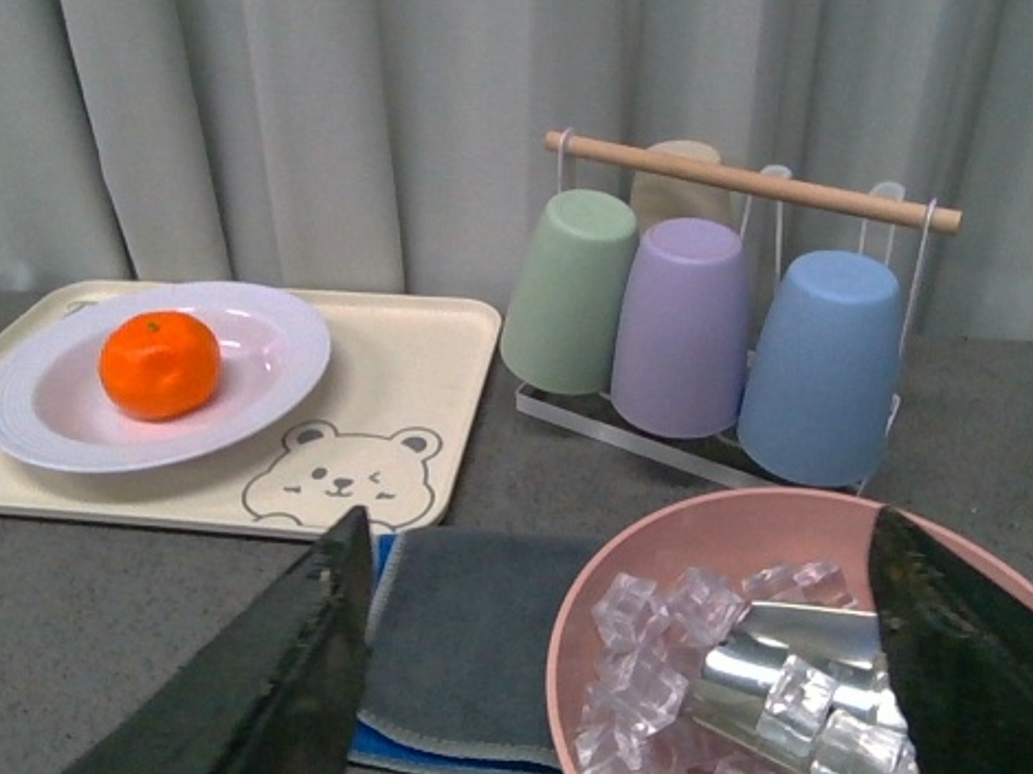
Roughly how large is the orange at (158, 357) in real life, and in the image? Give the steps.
True span: about 7.2 cm
Opposite edges: (158, 311), (158, 418)
Span in pixels = 418 - 311 = 107 px
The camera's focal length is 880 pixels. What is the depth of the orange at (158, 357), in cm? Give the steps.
Depth = focal length * true span / span in pixels = 880 * 7.2 / 107 = 59.2 cm
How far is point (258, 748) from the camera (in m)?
0.069
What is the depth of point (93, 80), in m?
0.620
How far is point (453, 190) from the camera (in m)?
0.685
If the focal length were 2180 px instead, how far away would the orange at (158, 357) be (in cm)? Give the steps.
Depth = focal length * true span / span in pixels = 2180 * 7.2 / 107 = 146.7 cm
